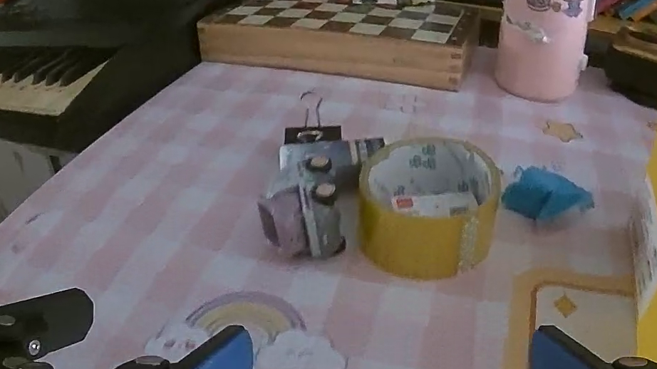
the yellow tape roll measured width: 8 centimeters.
camera depth of the yellow tape roll: 29 centimeters.
